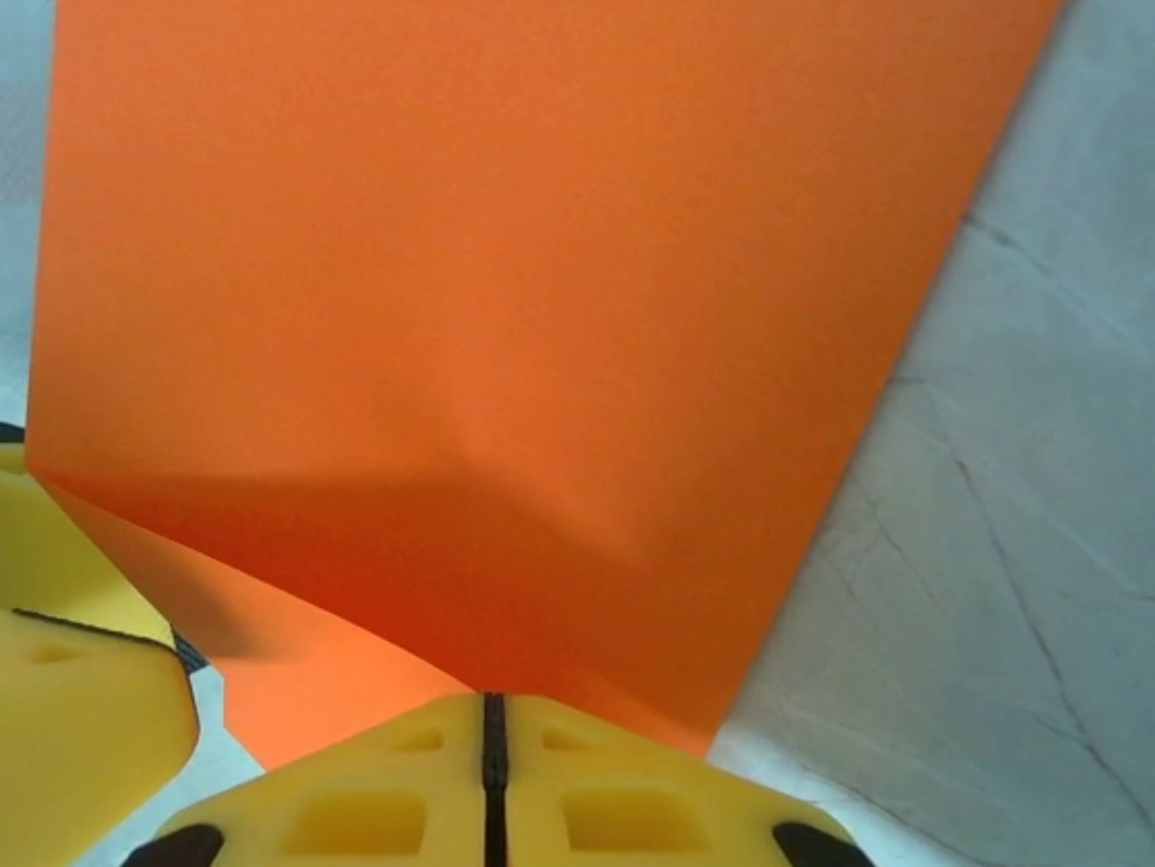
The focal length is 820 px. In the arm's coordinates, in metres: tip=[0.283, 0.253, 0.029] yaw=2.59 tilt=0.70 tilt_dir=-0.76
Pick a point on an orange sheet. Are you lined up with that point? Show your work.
Orange sheet: at (489, 267)
Where the gripper would land if it went straight down: (575, 671)
Gap right in the picture ≈ -0.012 m
Gap up in the picture ≈ 0.050 m
Picture right, in the arm's axes = (cos(yaw), sin(yaw)) = (cos(2.59), sin(2.59)) = (-0.852, 0.524)
Picture up, in the arm's axes = (-sin(yaw), cos(yaw)) = (-0.524, -0.852)
Move = gap right × picture right + gap up × picture up = -0.012 × (-0.852, 0.524) + 0.050 × (-0.524, -0.852) = (-0.016, -0.049) m
New position = tip + move = (0.283, 0.253) + (-0.016, -0.049) = (0.267, 0.204) m
Length of the move = √((-0.016)² + (-0.049)²) = 0.052 m
Lined up (within 0.02 m)? 0.052 ≥ 0.02, so no
